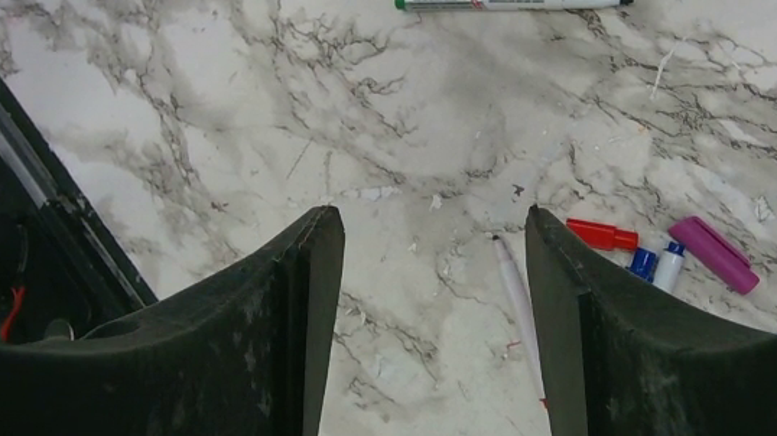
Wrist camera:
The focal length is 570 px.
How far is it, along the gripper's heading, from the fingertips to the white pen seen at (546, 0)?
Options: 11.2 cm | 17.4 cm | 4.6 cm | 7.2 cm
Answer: 17.4 cm
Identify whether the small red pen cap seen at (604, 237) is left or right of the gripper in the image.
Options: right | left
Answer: right
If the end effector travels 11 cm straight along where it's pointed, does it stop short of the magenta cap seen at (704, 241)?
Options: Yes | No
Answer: No
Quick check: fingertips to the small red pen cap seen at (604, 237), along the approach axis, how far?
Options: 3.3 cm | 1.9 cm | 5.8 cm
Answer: 5.8 cm
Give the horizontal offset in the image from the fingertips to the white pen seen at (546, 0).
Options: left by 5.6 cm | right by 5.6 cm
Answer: right by 5.6 cm
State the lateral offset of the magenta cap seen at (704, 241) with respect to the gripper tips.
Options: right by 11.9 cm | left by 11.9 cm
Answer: right by 11.9 cm
